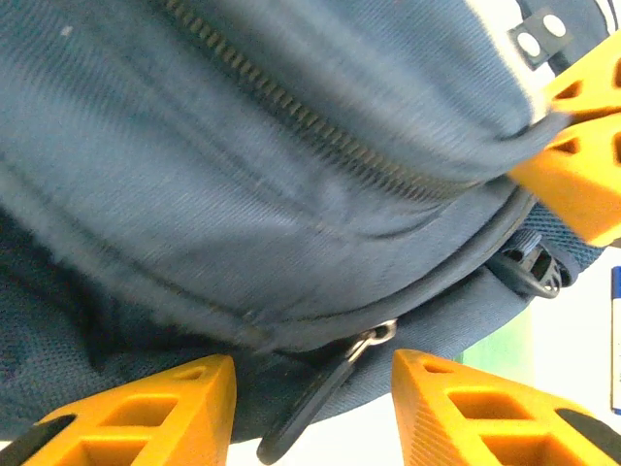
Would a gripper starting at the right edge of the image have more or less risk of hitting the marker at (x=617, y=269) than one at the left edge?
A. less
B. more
B.
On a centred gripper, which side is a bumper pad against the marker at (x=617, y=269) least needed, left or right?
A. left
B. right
A.
